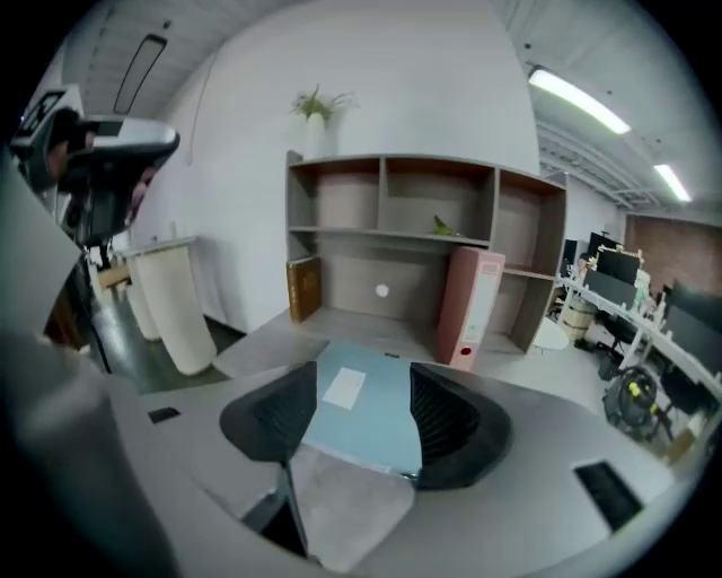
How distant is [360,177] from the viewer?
0.54m

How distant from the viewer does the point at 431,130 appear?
437 mm

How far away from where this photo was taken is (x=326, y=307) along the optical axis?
71.7 cm

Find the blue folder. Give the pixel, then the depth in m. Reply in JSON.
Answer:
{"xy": [378, 435], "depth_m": 0.208}

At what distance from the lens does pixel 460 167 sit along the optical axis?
0.39 metres

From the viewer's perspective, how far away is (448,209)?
0.51 m

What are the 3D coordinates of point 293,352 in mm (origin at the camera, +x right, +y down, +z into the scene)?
(-204, 196, 441)

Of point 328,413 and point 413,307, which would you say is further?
point 413,307

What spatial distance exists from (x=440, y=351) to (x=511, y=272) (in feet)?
1.04

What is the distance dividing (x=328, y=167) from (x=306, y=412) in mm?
614

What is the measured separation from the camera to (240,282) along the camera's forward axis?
0.86 metres

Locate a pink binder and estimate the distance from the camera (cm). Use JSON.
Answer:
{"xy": [467, 307], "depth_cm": 34.2}

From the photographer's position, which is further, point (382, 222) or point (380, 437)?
point (382, 222)

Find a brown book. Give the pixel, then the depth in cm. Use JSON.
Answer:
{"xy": [301, 287], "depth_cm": 56.6}

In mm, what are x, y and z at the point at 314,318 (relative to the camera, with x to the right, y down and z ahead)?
(-198, 135, 626)

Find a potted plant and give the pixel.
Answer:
[318,114]

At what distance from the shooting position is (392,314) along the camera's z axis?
0.67 meters

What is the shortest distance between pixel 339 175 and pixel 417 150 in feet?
0.95

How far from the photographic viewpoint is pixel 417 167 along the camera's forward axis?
44.5cm

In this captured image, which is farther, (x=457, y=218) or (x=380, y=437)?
(x=457, y=218)

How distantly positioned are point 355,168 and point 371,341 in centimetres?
56.9
